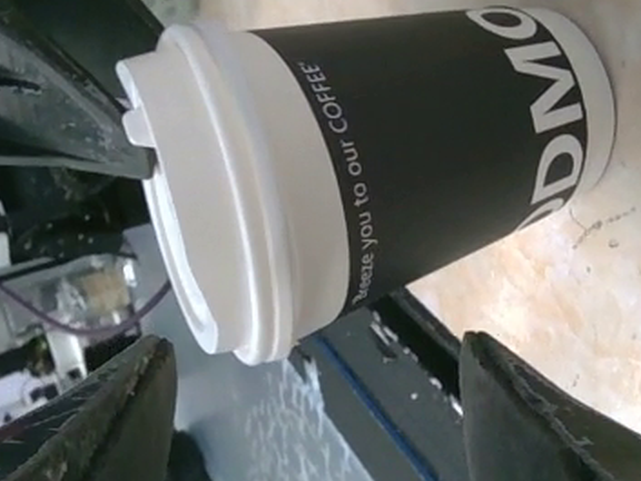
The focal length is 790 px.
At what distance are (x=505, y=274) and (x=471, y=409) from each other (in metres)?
0.16

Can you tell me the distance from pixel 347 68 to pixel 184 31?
0.04m

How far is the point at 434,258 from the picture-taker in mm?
197

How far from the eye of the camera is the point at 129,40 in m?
0.24

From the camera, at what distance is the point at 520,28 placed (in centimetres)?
21.1

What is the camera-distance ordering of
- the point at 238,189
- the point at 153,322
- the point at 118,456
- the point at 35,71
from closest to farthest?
the point at 118,456 < the point at 238,189 < the point at 35,71 < the point at 153,322

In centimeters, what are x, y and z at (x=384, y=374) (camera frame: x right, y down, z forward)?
(3.4, 7.1, 41.3)

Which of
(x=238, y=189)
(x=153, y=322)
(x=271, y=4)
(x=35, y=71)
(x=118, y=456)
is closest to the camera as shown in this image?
(x=118, y=456)

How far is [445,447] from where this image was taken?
0.38m

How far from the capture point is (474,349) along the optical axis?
0.13m

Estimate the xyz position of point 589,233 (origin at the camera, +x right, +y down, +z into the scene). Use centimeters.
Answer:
(8.4, -0.2, 24.3)

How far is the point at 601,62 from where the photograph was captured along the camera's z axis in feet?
0.71

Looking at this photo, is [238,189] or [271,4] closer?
[238,189]

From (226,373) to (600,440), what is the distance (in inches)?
24.99

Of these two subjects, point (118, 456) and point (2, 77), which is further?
point (2, 77)

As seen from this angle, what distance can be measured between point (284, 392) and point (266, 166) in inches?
16.66

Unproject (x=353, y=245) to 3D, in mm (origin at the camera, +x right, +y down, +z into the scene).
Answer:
(7, 1, 176)

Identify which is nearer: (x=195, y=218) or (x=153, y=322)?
(x=195, y=218)

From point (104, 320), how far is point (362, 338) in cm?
67.8

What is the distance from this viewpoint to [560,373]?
280 mm

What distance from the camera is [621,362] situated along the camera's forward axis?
0.25m

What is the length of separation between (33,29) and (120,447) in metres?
0.13

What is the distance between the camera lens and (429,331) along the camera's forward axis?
0.36 m
